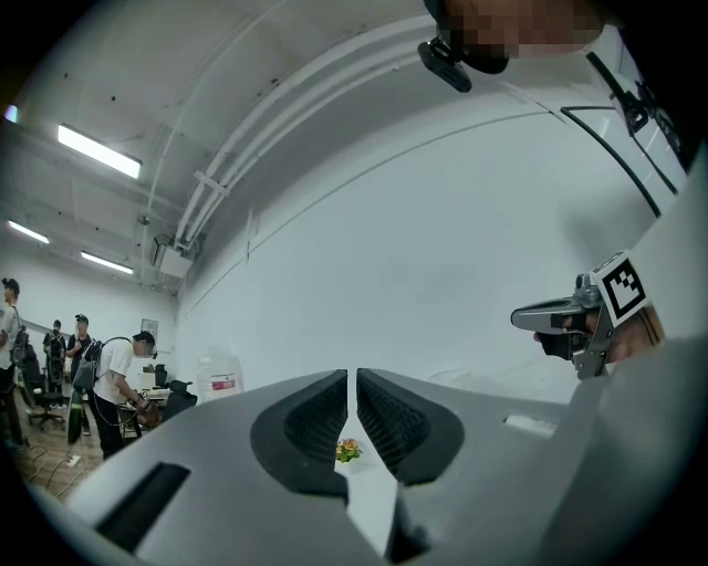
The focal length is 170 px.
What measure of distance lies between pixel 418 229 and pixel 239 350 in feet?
4.554

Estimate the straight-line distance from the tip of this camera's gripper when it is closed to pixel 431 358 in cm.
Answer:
49.7

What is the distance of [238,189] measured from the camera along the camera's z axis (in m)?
1.980

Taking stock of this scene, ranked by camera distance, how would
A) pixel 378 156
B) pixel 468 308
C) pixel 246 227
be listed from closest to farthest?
1. pixel 468 308
2. pixel 378 156
3. pixel 246 227

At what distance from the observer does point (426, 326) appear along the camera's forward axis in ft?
1.747

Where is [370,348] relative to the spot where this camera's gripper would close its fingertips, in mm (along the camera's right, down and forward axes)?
(52, 192, 498)

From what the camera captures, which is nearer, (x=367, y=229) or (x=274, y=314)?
(x=367, y=229)

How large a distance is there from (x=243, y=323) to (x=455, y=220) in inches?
55.82

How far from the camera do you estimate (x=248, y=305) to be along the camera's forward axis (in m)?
1.112

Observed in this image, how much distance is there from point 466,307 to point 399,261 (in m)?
0.292

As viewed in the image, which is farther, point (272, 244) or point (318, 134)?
point (318, 134)

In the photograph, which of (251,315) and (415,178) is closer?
(415,178)

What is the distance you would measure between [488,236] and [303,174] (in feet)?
4.463

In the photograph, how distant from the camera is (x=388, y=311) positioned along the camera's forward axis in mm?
611

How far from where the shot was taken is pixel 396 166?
0.753 meters

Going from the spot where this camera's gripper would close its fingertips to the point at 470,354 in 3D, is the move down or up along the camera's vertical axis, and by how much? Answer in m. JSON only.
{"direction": "down", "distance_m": 0.167}

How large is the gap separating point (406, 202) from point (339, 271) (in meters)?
0.435

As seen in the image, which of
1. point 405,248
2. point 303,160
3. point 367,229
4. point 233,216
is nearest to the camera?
point 405,248

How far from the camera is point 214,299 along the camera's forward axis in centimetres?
155.3

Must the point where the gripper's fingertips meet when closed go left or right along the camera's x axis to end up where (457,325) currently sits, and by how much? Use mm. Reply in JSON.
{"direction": "right", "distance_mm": 325}

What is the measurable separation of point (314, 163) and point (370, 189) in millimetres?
744

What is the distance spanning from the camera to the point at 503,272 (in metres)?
0.441

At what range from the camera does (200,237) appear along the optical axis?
2.194 meters

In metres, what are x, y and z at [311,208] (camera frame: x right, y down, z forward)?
(-0.274, -0.486, 1.002)

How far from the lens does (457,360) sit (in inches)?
17.93

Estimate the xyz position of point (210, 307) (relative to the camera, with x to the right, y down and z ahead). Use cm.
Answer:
(-164.0, 27.3, 156.2)

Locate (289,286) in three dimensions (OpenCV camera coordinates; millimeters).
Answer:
(-370, 16, 917)
